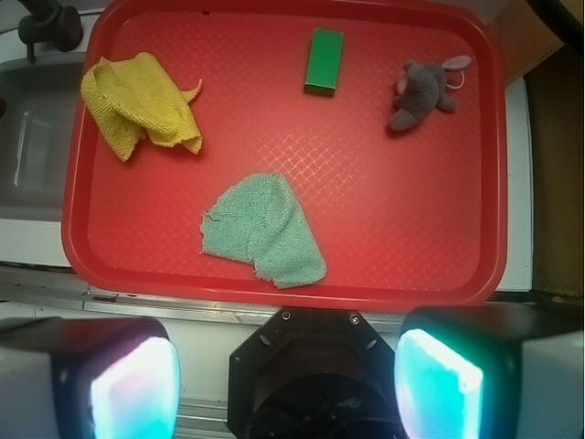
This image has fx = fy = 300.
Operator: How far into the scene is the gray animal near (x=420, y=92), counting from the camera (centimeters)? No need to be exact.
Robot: The depth is 26 centimeters.
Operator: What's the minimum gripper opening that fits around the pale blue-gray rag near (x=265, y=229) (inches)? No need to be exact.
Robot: It measures about 4 inches.
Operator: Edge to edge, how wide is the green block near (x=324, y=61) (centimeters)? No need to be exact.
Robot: It measures about 3 centimeters.
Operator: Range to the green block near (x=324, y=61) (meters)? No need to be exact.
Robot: The camera is 0.29 meters from the green block near (x=324, y=61).
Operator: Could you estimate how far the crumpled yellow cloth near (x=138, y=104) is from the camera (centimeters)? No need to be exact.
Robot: Close to 27 centimeters.
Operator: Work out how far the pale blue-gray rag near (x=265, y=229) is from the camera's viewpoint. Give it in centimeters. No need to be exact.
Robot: About 28 centimeters.
